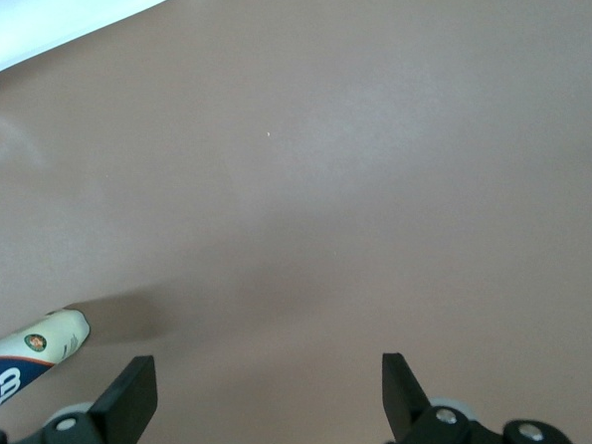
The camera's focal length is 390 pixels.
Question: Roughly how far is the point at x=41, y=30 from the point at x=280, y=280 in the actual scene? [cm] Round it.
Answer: Around 53 cm, point to point.

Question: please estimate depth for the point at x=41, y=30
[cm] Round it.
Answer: That's 58 cm.

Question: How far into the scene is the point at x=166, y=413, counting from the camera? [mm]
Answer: Approximately 643 mm.

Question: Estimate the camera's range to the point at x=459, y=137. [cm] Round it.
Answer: Somewhere near 58 cm.

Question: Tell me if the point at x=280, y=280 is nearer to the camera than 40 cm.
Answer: No.

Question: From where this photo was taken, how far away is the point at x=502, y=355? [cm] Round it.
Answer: The depth is 61 cm.

